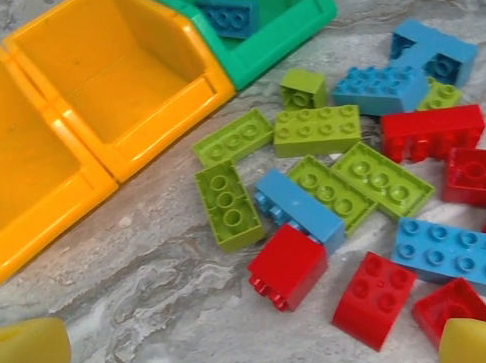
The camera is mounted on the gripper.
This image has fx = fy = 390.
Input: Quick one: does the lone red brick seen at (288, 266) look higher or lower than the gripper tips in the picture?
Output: higher
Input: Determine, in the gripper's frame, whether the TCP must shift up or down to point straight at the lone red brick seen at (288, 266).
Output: down
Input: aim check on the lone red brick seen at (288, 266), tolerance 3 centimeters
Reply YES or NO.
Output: NO
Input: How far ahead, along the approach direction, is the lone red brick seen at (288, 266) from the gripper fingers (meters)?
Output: 0.124 meters
